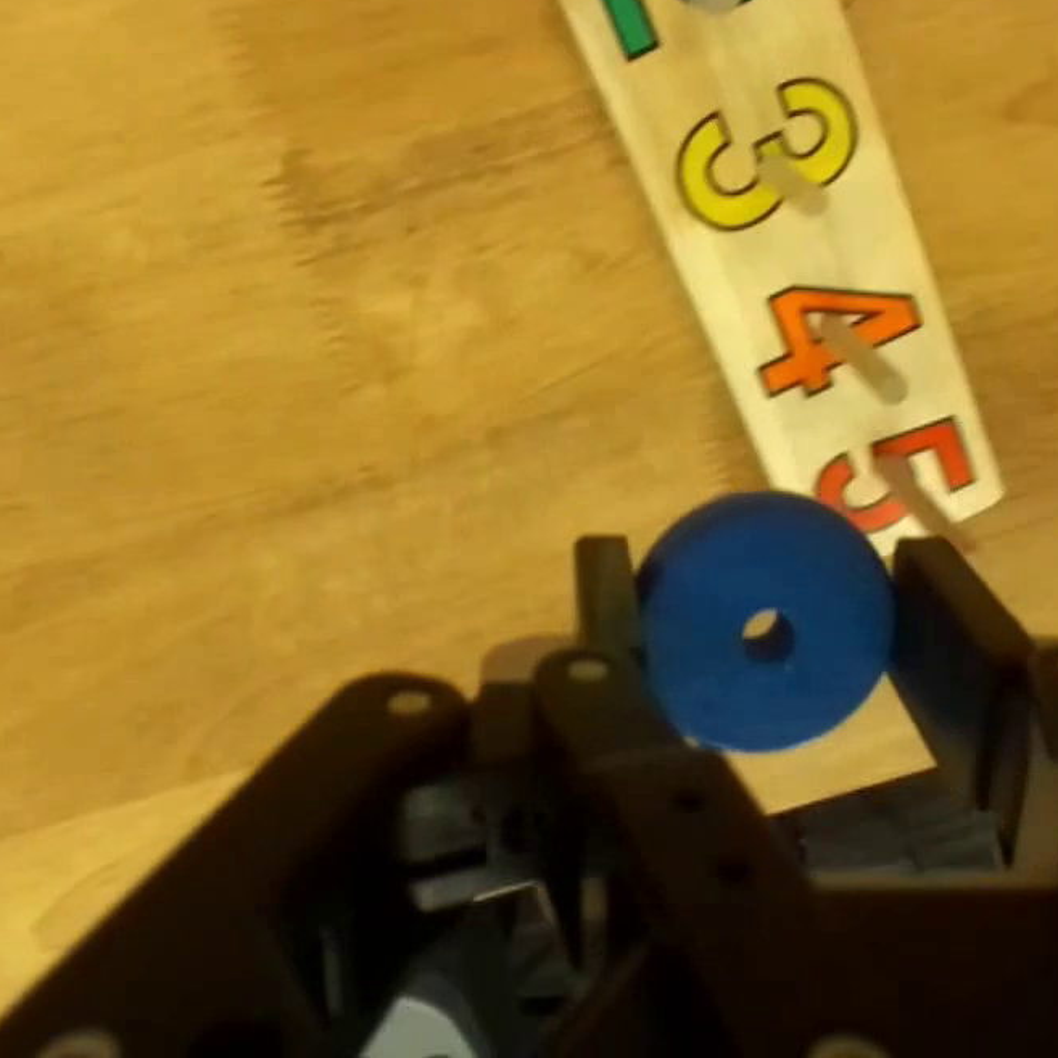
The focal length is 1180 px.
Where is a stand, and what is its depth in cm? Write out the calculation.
Location: (669, 147)
Opposite edges: (663, 243), (890, 146)
Apparent size = sqrt((890 - 663)^2 + (243 - 146)^2) = 247 px
Real size ≈ 5.5 cm
Depth = focal length * real size / apparent size = 1180 * 5.5 / 247 = 26.3 cm
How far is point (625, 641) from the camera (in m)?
0.14
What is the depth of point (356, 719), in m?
0.11
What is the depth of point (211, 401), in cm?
28.0
